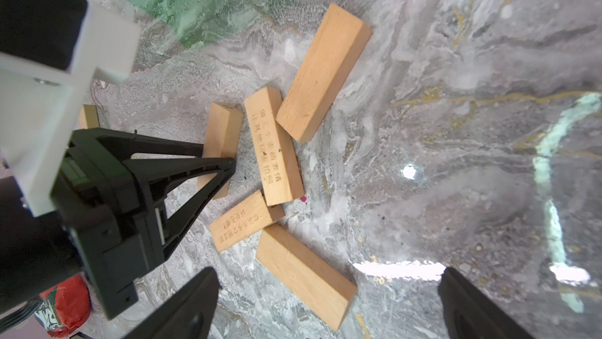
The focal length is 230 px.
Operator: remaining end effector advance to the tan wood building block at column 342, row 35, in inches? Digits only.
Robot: 3.0
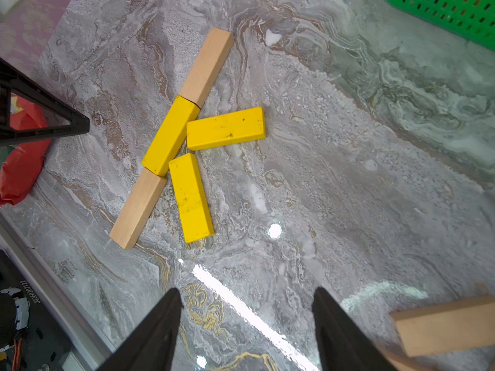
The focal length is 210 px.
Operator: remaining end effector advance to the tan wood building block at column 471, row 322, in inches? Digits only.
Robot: 1.3
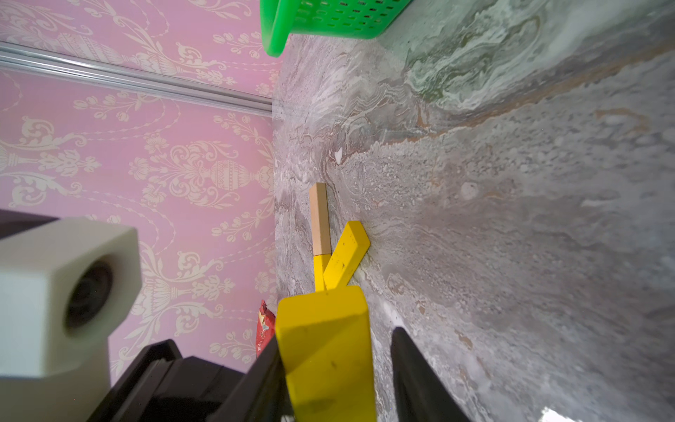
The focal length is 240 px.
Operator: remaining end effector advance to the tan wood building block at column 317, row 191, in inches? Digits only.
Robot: 9.1
